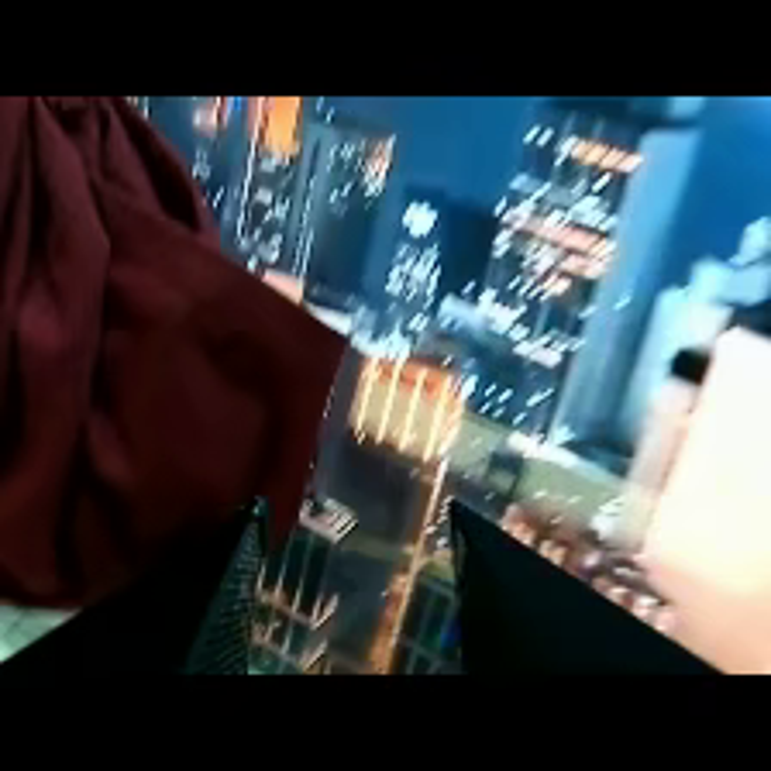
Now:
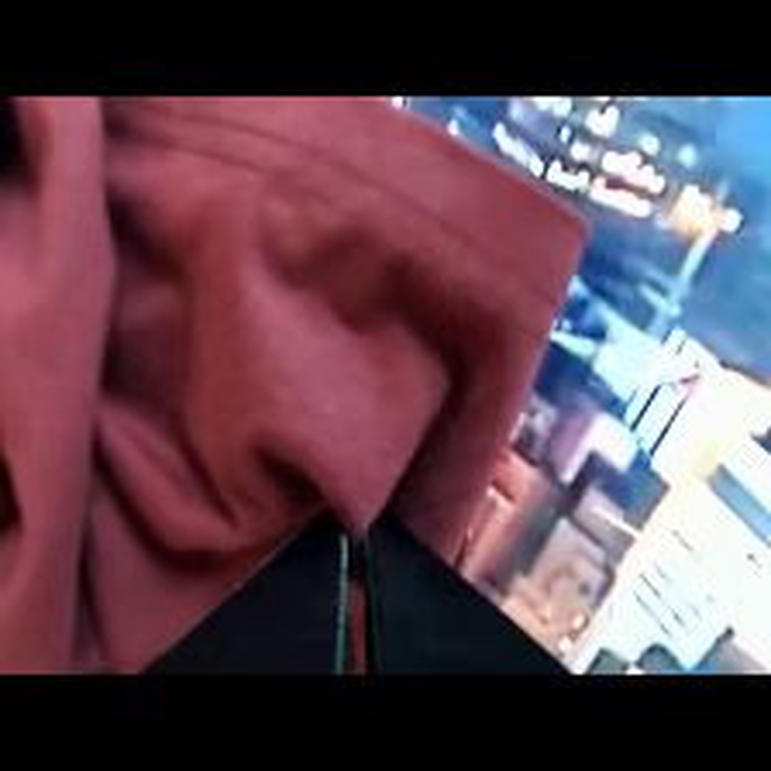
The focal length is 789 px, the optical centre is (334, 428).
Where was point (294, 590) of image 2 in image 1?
on the gripper
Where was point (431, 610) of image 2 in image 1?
on the gripper
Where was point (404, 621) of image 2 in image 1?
on the gripper
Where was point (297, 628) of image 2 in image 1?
on the gripper
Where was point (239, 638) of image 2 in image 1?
on the gripper
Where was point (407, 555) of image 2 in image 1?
on the gripper
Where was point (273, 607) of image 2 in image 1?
on the gripper
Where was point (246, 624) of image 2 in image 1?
on the gripper
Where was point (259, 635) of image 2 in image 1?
on the gripper
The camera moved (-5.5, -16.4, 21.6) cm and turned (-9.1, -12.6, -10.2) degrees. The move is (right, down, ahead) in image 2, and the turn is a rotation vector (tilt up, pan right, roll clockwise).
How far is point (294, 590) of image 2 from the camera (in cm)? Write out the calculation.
Match in image 1: it moves with the camera, so can't triangulate
Estimated depth: about 12.0 cm
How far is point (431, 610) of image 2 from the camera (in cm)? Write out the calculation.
Match in image 1: it moves with the camera, so can't triangulate
Estimated depth: about 11.3 cm
